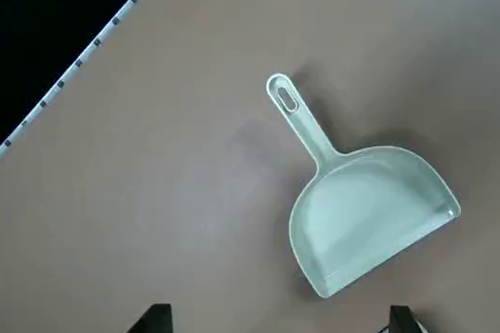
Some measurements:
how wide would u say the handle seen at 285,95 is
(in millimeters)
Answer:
30 millimeters
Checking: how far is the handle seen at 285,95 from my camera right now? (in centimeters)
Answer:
47.6 centimeters
